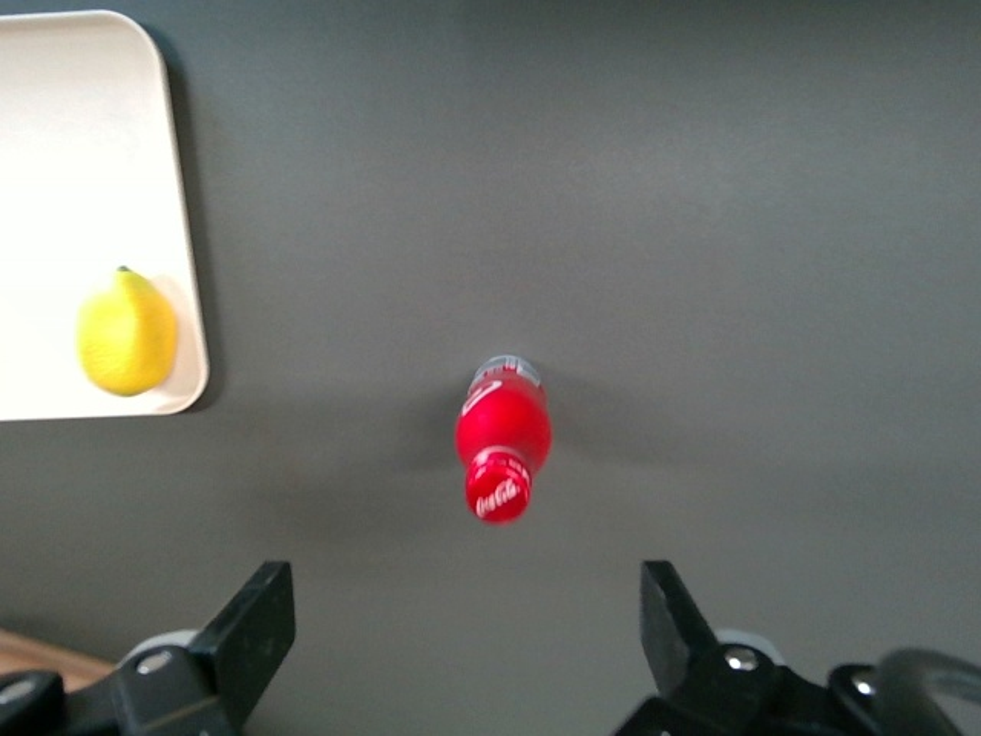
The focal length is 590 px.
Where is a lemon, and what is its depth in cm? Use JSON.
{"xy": [126, 331], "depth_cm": 37.7}
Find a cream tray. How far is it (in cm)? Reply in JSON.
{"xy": [92, 152], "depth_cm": 39.4}
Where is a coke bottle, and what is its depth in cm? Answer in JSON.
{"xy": [501, 437], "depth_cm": 27.0}
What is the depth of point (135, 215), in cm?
40.1
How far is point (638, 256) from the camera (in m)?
0.400
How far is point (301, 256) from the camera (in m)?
0.406
